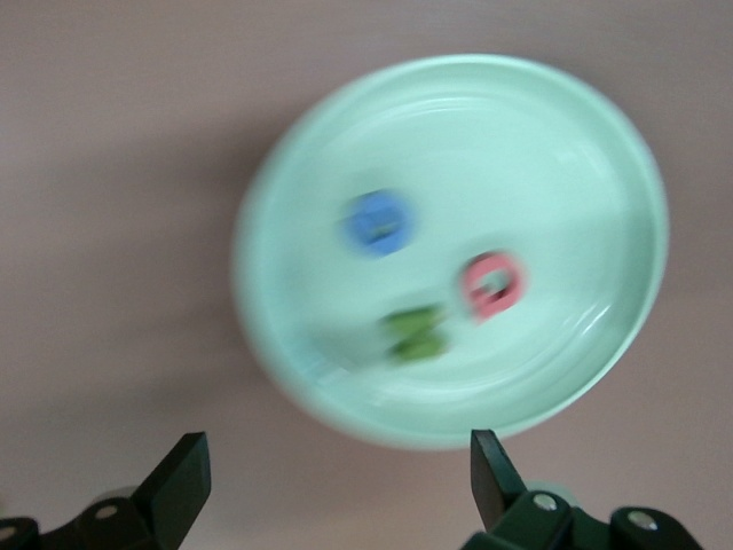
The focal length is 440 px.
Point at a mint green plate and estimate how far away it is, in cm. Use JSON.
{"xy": [507, 157], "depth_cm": 20.6}
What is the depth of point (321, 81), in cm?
19.7
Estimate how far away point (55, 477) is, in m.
0.29
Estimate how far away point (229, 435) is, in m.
0.28
